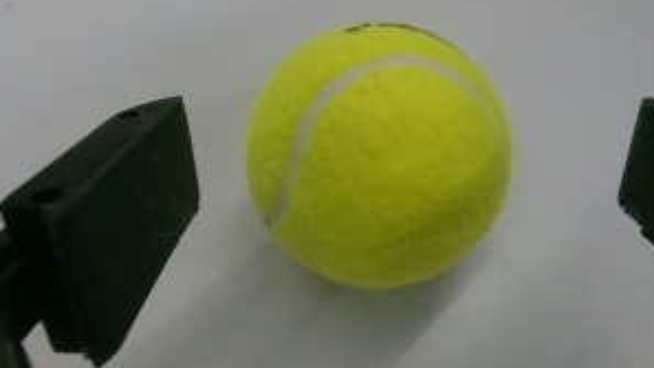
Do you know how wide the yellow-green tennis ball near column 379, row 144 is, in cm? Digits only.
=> 5.9
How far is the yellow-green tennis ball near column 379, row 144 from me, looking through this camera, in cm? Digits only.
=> 9.1
